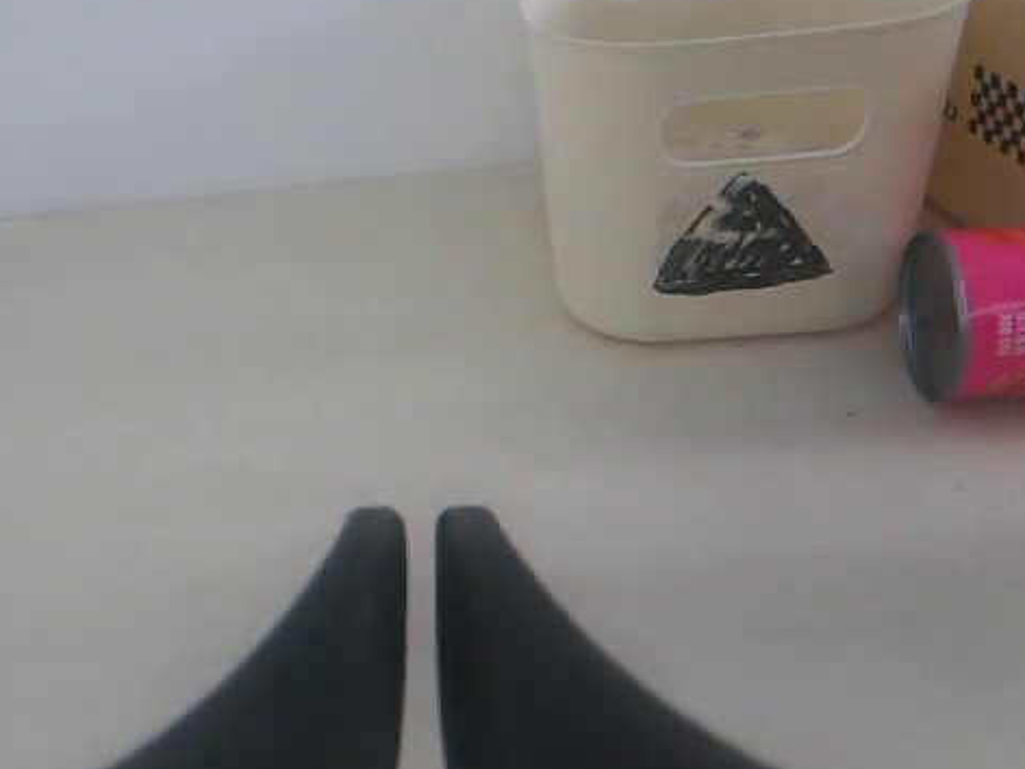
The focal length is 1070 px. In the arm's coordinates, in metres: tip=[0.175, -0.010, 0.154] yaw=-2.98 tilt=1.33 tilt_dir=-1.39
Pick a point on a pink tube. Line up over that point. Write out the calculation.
Pink tube: at (1017, 313)
Spot straight below the gripper: below the picture
Offset right in the picture: about 0.188 m
Offset up in the picture: about 0.224 m
Picture right, in the arm's axes = (cos(yaw), sin(yaw)) = (cos(-2.98), sin(-2.98)) = (-0.987, -0.161)
Picture up, in the arm's axes = (-sin(yaw), cos(yaw)) = (0.161, -0.987)
Move = offset right * picture right + offset up * picture up = 0.188 * (-0.987, -0.161) + 0.224 * (0.161, -0.987) = (-0.149, -0.251) m
New position = tip + move = (0.175, -0.010) + (-0.149, -0.251) = (0.026, -0.261) m
Distance to move = sqrt((-0.149)^2 + (-0.251)^2) = 0.292 m
Lined up to begin with (within 0.02 m)? 0.292 >= 0.02, so no
